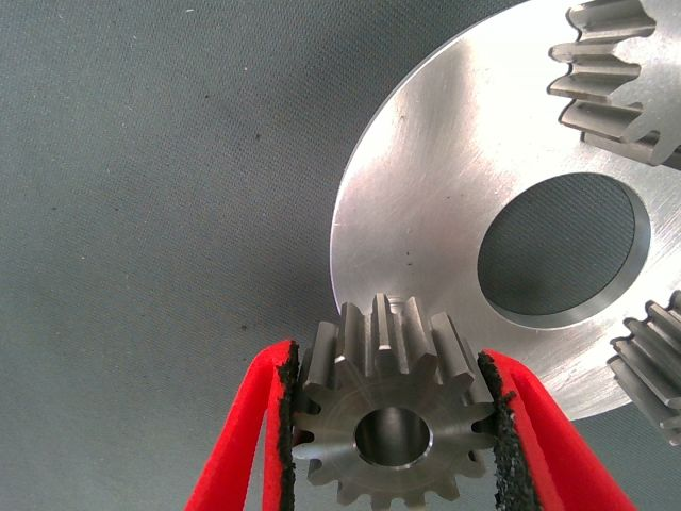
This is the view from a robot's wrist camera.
Q: Now find how far the round silver disc at 437,213 is from pixel 651,268. In centimetres, please.
A: 6.6
Q: Distance of pixel 651,268 from the lens in centimetres?
A: 11.9
Q: Please report the distance between the lens and pixel 478,205. In centimetres, please.
A: 11.1
